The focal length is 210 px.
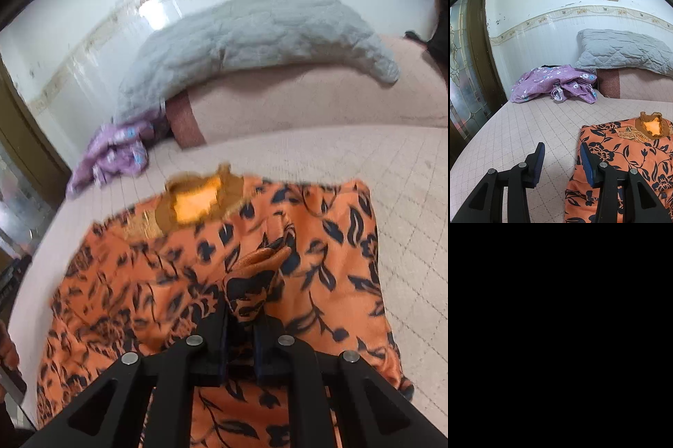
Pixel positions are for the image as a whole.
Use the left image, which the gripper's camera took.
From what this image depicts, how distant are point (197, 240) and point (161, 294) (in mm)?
70

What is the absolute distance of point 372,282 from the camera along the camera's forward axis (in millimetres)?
132

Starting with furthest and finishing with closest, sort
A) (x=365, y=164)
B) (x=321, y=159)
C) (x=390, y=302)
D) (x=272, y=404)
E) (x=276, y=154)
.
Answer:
1. (x=276, y=154)
2. (x=321, y=159)
3. (x=365, y=164)
4. (x=390, y=302)
5. (x=272, y=404)

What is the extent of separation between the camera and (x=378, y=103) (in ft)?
0.999

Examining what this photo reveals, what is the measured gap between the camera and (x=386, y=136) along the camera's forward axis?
0.939 feet

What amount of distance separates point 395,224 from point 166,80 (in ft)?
1.533

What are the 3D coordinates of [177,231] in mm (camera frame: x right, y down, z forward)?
(-56, 9, 254)

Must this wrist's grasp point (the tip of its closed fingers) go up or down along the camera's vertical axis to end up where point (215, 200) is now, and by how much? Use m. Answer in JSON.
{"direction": "up", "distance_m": 0.078}

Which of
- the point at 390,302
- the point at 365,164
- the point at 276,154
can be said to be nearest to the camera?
the point at 390,302

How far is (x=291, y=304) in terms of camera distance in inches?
5.23

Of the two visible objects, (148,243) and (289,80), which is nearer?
(148,243)

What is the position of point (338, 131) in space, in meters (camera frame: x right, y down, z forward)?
(0.220, -0.189, 0.344)

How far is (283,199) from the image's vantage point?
0.183 metres

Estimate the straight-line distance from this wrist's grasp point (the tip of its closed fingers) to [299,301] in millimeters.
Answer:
44

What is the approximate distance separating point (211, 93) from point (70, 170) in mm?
1029

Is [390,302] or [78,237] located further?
[78,237]

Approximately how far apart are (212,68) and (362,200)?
36.2 cm

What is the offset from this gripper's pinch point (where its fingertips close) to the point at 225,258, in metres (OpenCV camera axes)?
(-0.008, -0.015, 0.070)

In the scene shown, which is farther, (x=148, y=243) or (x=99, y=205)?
(x=99, y=205)

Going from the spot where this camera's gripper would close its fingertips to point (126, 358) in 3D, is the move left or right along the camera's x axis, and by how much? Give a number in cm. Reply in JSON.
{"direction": "left", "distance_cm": 4.6}

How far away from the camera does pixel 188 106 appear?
43.7 cm

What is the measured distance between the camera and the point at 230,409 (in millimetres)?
96

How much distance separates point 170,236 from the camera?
255 mm

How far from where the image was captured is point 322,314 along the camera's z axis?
0.125 m

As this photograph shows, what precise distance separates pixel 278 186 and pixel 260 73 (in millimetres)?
311

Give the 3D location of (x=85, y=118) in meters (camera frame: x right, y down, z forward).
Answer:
(-0.703, -0.548, 0.803)

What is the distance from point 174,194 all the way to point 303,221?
0.689 feet
